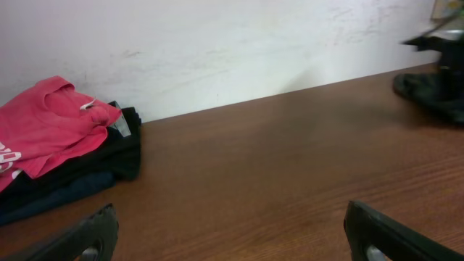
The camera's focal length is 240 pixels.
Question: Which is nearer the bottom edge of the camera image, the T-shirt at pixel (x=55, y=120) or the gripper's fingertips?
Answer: the gripper's fingertips

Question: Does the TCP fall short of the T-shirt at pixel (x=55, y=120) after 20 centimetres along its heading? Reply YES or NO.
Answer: YES

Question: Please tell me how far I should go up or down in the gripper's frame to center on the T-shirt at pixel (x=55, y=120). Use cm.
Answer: down by 8.1 centimetres

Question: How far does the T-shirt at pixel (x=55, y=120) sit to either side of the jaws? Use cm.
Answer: left by 29.1 centimetres

